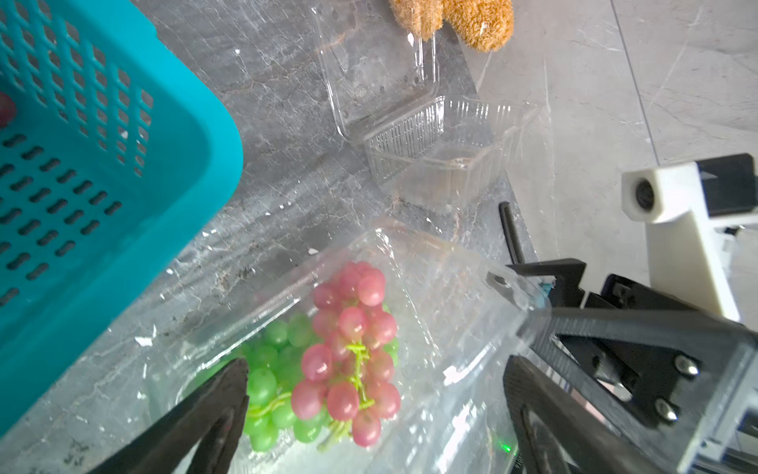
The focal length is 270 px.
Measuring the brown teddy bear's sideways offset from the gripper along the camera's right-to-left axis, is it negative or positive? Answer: negative
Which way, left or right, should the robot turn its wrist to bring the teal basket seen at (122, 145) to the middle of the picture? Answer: left
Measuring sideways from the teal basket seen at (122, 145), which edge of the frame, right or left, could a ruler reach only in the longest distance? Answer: right
